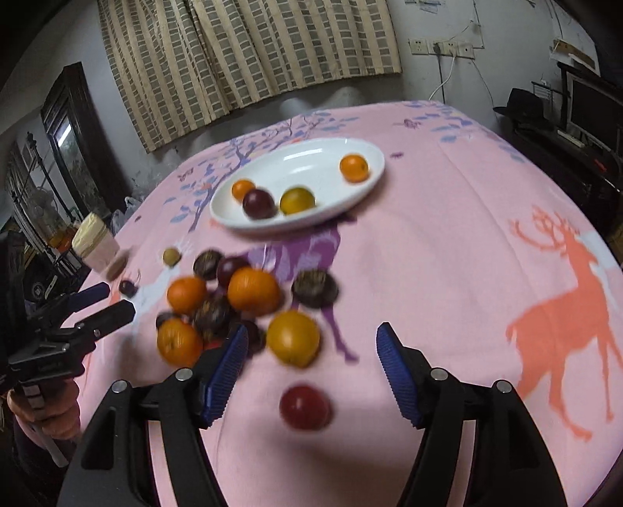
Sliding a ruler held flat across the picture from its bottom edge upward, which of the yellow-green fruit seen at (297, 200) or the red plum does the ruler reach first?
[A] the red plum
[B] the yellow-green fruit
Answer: [A]
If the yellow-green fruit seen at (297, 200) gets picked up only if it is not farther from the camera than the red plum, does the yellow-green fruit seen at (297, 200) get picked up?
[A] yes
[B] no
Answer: [B]
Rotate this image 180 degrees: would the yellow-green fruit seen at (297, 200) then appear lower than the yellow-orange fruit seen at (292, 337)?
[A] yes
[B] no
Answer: [A]
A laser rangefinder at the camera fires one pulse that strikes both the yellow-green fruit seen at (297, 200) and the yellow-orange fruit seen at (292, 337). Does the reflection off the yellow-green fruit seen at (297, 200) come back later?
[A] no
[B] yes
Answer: [B]
